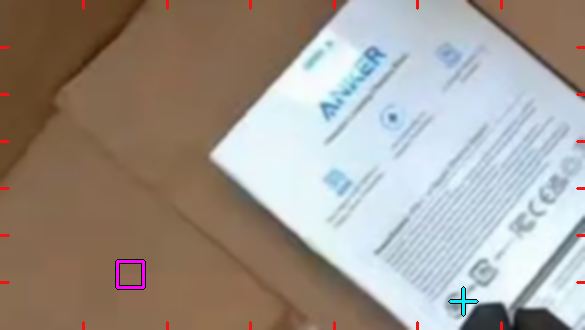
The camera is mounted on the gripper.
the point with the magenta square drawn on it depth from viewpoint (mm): 235
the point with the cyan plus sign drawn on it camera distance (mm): 213
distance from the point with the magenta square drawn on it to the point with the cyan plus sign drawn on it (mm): 100
